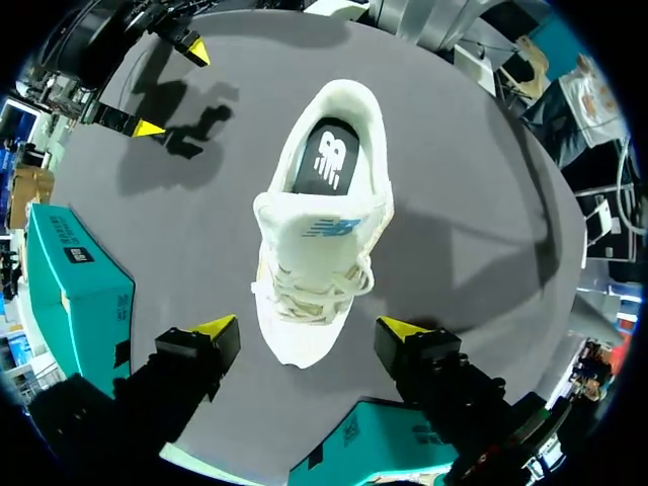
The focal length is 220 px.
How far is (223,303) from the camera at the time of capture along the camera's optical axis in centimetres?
25.3

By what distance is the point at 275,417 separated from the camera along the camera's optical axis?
9.95 inches

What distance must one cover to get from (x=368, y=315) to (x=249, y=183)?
22.1 cm

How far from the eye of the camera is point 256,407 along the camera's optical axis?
0.830 ft

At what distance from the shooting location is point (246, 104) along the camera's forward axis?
251mm

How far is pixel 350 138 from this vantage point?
24.3 centimetres

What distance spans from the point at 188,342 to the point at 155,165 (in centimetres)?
32.3

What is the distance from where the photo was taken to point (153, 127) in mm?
149

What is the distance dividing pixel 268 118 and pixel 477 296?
0.40m

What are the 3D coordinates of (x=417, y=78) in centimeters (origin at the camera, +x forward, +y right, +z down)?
(24.8, 16.8, -27.2)

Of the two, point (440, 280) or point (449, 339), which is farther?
point (440, 280)

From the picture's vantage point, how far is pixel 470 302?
0.25 metres

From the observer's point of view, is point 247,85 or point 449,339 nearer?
point 449,339

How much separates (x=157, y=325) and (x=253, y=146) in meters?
0.31

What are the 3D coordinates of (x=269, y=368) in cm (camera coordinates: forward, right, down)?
(25.3, -6.4, 17.2)

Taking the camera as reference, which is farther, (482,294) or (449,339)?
(482,294)

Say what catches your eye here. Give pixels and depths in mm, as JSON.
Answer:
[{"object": "dark insole", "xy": [329, 161], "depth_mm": 245}]

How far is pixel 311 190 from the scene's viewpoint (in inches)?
9.64
